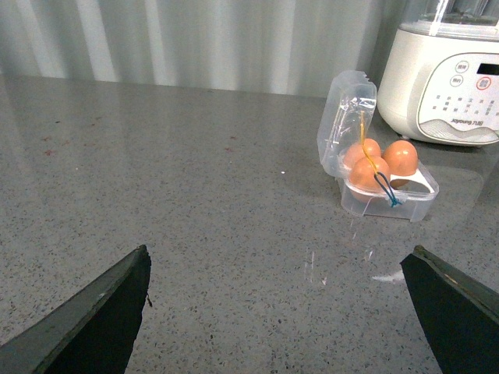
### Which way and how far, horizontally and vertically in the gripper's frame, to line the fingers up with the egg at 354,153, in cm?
10.9 right / 6.8 down

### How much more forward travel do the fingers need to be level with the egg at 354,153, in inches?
9.6

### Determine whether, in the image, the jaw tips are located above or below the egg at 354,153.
below

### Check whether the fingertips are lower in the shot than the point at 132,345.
no

